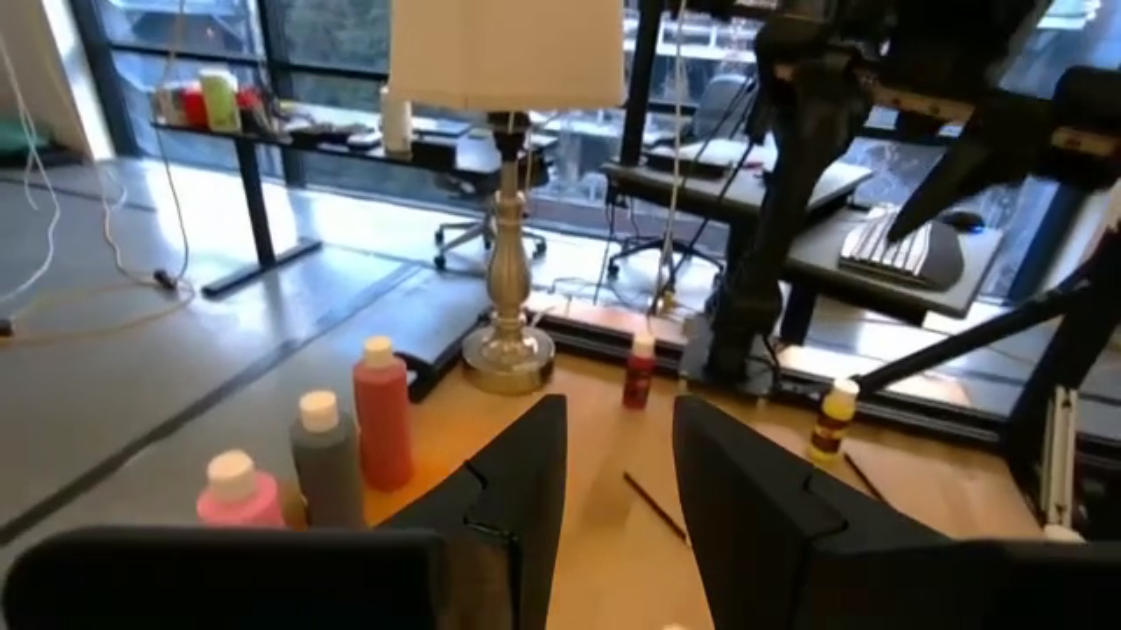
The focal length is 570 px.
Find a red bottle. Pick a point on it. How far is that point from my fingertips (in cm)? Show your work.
Where the fingertips would meet: at (618, 419), depth ≈ 11.0 cm
Red bottle: at (640, 361), depth ≈ 70.8 cm
Forward = object depth - fingertip depth = 70.8 - 11.0 = 59.8 cm
Right of the fingertips ≈ 8.3 cm
Down from the fingertips ≈ 3.2 cm
Distance = √(forward² + right² + down²) = √(59.8² + 8.3² + 3.2²) = 60.5 cm
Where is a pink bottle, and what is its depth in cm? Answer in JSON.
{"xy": [239, 499], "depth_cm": 37.7}
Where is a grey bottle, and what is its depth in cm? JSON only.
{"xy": [324, 431], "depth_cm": 44.6}
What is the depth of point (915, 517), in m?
0.604
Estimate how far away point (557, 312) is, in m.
0.935
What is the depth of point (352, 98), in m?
3.715
